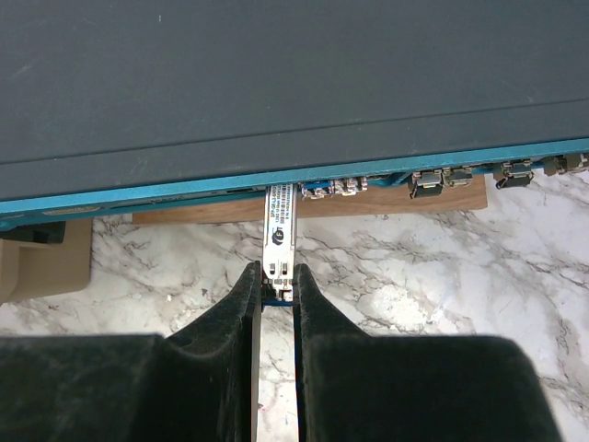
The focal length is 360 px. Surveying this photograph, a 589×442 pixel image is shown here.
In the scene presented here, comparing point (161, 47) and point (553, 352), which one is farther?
point (553, 352)

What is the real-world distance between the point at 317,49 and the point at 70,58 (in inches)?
4.05

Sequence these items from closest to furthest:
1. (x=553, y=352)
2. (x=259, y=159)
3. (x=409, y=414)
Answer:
1. (x=409, y=414)
2. (x=259, y=159)
3. (x=553, y=352)

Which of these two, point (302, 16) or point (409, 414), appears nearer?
point (409, 414)

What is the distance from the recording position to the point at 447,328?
1.411ft

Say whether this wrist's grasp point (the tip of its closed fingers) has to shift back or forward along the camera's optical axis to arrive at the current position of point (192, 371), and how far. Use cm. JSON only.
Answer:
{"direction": "back", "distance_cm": 10.3}

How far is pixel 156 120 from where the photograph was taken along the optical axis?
14.5 cm

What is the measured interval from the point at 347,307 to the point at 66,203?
0.352m

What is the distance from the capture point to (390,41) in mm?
147

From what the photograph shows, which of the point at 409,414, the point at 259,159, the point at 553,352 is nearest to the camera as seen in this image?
the point at 409,414

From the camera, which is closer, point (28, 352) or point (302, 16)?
point (28, 352)

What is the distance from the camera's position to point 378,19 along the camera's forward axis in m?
0.148

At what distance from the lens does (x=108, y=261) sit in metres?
0.463

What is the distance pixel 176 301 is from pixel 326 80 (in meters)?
0.381

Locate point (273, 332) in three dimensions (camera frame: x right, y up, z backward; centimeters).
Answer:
(-2.9, -13.4, -44.1)

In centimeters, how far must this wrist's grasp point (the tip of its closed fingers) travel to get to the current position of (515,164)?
11.6

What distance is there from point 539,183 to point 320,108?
42.0cm

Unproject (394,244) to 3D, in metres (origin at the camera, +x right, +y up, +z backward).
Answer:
(0.120, -0.026, -0.446)

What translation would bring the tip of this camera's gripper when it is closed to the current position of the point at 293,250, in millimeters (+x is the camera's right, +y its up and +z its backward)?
(4, 9, 8)

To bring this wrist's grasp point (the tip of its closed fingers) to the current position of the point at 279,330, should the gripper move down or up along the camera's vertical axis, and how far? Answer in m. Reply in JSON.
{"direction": "down", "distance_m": 0.111}

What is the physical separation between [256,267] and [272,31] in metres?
0.097

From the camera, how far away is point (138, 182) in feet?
0.467

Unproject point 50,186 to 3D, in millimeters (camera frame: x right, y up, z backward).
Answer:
(-99, 15, -143)

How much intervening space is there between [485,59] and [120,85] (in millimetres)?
150

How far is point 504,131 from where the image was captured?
0.467ft

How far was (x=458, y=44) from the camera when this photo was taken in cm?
14.6

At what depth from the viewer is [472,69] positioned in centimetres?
14.5
